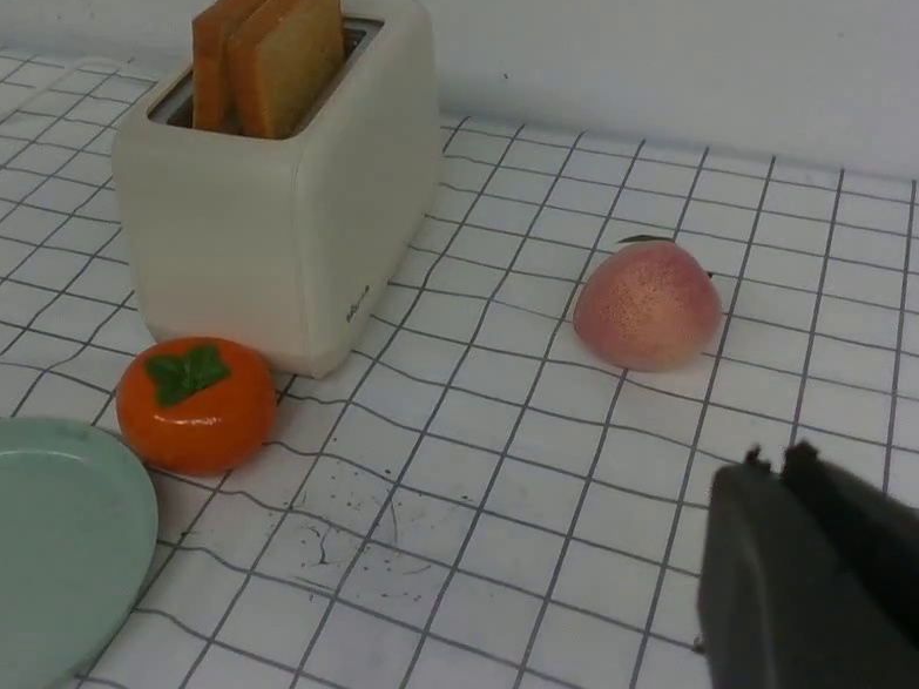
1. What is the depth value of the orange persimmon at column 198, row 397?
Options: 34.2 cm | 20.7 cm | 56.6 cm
56.6 cm
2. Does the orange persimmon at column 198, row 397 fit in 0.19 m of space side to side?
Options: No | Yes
Yes
